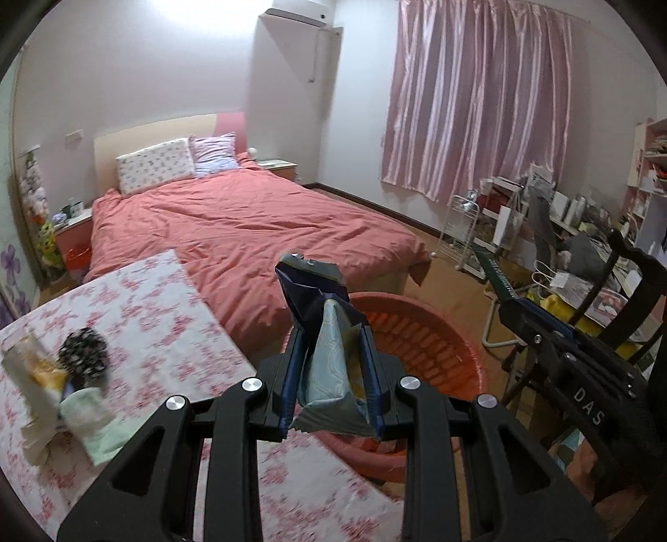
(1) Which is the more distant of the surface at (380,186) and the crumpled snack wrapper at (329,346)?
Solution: The surface at (380,186)
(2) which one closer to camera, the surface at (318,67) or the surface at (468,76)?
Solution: The surface at (468,76)
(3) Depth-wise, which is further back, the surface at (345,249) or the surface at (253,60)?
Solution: The surface at (253,60)
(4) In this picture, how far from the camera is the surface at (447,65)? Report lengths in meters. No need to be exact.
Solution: 1.6 metres
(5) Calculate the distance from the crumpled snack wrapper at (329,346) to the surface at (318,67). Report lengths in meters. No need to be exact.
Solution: 3.4 metres
